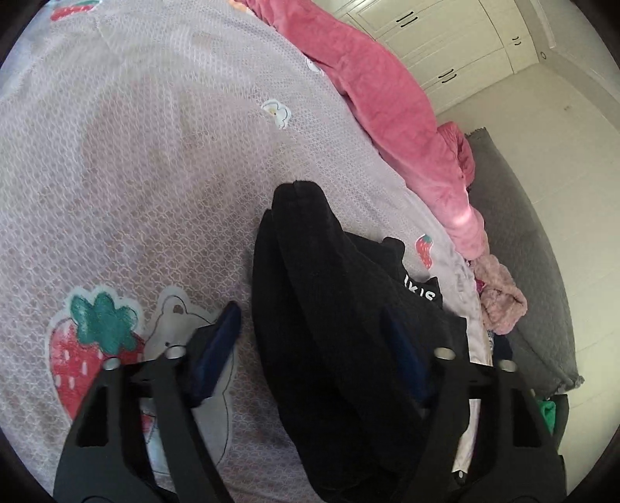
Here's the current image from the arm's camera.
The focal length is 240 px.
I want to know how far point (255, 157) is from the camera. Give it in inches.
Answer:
The camera is 6.2 in from point (255, 157).
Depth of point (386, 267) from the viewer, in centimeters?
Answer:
21.5 cm or so.
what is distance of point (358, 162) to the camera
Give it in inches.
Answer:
It's roughly 11.2 in from the lens.
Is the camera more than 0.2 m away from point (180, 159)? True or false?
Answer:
False.
